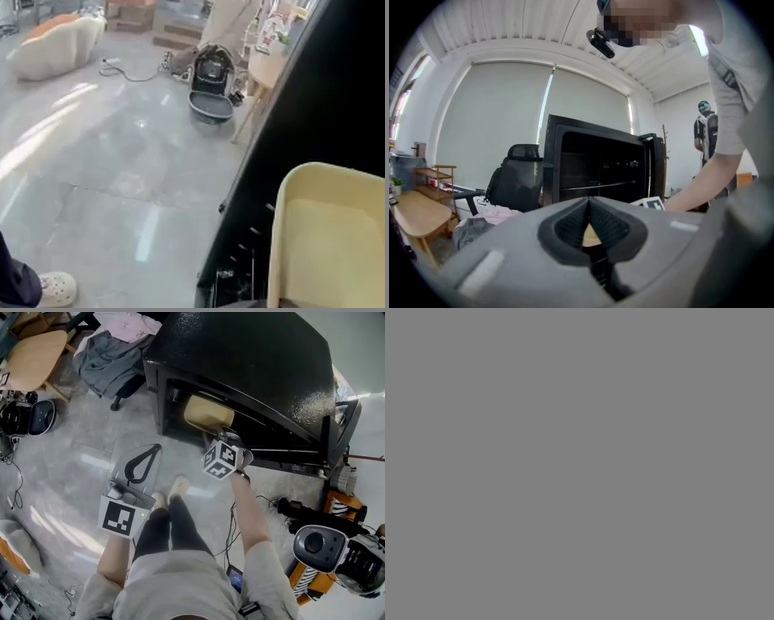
What's the range from the camera to the container at (x=352, y=247)? [centimetres] Just the number. Answer: 10.6
Find the depth of the surface at (x=105, y=235). [centimetres] Just the number. Answer: 79.9
Compare the depth of the surface at (x=193, y=93) and the surface at (x=108, y=262); which is closer to the camera? Answer: surface at (x=108, y=262)
Answer this for the image: the surface at (x=110, y=93) closer to the camera than the surface at (x=174, y=211)? True or false? Answer: False.
I need to know if the surface at (x=266, y=224) is closer than 60 centimeters to the camera. True or false? Answer: True.
